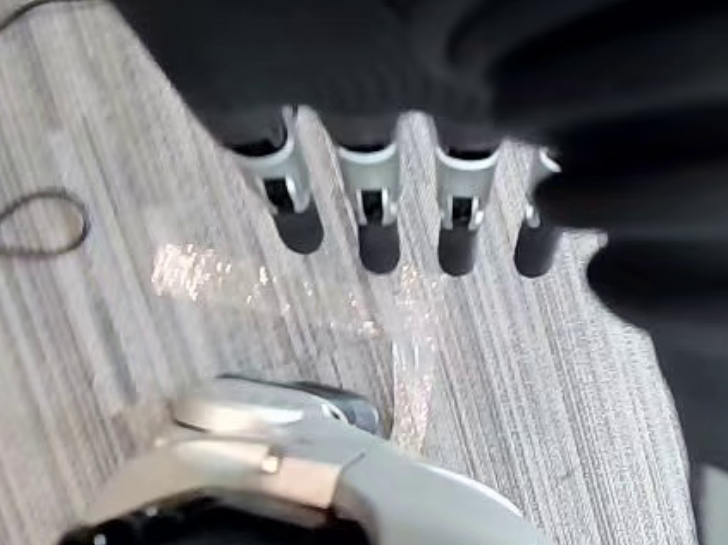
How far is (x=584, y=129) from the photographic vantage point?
0.203ft

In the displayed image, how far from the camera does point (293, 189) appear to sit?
15.3 cm

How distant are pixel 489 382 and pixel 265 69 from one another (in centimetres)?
51.8

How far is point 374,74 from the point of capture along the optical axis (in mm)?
83

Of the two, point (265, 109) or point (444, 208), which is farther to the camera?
point (444, 208)

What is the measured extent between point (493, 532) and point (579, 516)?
51.5 cm

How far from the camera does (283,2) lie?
0.255ft

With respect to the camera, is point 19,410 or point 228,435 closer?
point 228,435

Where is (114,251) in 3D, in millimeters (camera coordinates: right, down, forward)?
(-239, -17, 555)

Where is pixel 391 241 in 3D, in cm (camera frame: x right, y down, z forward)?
(1.0, -1.1, 18.5)

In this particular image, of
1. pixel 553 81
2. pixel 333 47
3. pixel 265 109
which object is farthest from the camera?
pixel 265 109

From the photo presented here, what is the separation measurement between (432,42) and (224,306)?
1.662ft

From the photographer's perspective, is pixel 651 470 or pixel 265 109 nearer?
pixel 265 109

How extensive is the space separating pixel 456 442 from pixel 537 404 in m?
0.102

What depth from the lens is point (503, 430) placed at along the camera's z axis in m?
0.560

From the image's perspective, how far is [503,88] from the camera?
0.222 feet

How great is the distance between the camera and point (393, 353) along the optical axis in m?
0.555

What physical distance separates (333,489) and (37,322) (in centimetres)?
47.8

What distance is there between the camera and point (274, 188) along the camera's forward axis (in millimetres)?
152

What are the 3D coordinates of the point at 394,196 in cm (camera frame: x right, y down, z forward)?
(1.1, -2.4, 17.1)

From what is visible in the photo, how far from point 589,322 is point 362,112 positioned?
21.18 inches

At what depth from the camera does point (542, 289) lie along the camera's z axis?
1.837 ft

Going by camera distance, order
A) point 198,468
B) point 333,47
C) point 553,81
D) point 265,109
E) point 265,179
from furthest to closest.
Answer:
point 198,468
point 265,179
point 265,109
point 333,47
point 553,81
